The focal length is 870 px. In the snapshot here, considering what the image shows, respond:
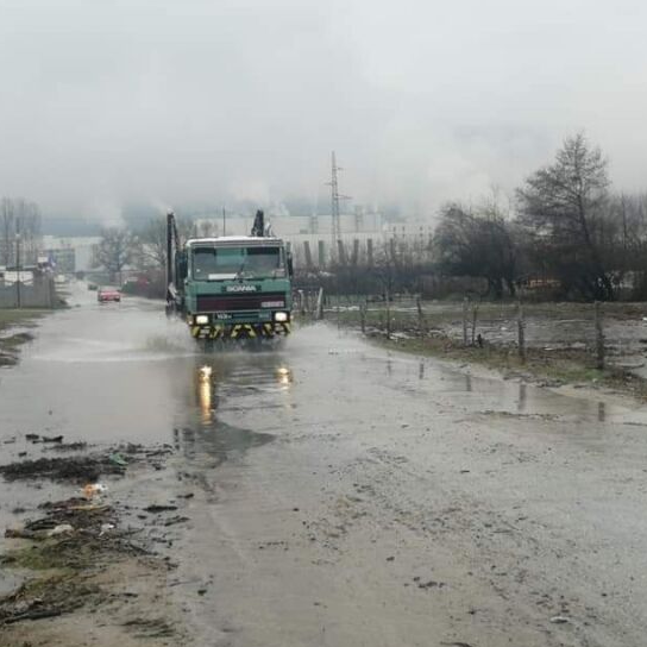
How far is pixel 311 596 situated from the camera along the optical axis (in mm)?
5256

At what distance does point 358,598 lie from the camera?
518 centimetres

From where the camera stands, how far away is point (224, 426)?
11.9m

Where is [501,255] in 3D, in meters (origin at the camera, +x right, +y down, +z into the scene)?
(14.59, -5.61, 71.31)

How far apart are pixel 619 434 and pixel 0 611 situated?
740 centimetres

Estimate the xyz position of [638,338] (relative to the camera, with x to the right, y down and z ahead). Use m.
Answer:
(9.65, 0.46, 26.70)

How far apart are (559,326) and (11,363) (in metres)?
20.6

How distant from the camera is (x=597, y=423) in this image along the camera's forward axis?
36.1 feet

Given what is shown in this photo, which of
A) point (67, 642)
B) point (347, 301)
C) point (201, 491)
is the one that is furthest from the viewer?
point (347, 301)

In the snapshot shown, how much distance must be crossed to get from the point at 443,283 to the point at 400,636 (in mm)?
74028

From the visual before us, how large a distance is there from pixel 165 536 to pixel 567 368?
39.9 ft

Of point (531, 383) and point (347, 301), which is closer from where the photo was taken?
point (531, 383)

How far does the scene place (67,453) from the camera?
10279 millimetres

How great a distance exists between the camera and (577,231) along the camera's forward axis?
59478 mm

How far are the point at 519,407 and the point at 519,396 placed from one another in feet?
3.84

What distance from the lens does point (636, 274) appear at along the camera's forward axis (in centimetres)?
5842

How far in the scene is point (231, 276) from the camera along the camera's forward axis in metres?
24.0

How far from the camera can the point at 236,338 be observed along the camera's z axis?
24.3 metres

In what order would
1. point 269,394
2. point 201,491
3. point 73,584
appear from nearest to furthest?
point 73,584, point 201,491, point 269,394

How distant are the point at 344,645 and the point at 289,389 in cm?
1109

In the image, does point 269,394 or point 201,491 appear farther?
point 269,394

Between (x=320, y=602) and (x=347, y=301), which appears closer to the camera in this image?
(x=320, y=602)

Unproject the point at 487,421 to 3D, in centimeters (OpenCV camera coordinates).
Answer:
(216, 130, 1149)
